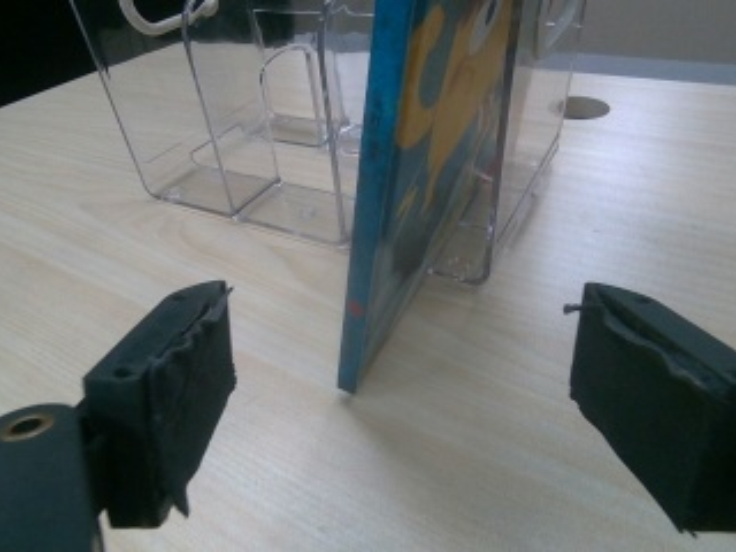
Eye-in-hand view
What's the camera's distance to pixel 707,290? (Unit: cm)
23.5 cm
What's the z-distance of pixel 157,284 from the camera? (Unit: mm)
268 mm
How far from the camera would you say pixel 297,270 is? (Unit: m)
0.268 m
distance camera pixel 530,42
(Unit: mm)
189 mm
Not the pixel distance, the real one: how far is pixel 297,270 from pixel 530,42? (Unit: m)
0.152 m
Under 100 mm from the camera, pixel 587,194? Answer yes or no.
No
